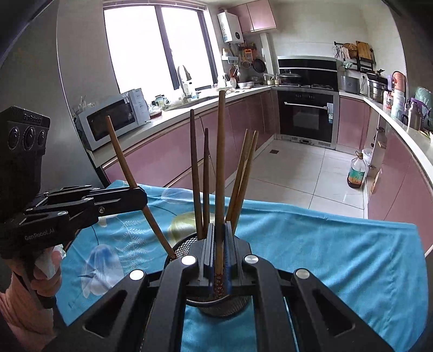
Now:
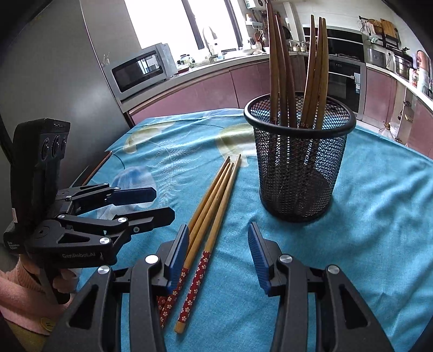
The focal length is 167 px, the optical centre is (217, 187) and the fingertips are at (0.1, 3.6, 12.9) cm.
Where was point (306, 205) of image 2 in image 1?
[223, 309]
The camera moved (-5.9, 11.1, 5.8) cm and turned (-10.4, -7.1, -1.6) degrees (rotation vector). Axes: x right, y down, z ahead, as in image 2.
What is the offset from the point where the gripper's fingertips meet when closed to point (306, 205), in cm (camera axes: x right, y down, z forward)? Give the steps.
In image 1: (223, 309)
Lens distortion: too large to triangulate
Estimated depth: about 13.2 cm
Right of the camera: about 7.8 cm
Down from the camera: about 1.6 cm
Offset = (right, down, depth) - fingertips = (7.8, 1.6, 13.2) - (0.1, 3.6, 12.9) = (7.7, -2.0, 0.3) cm
Between the fingers? no
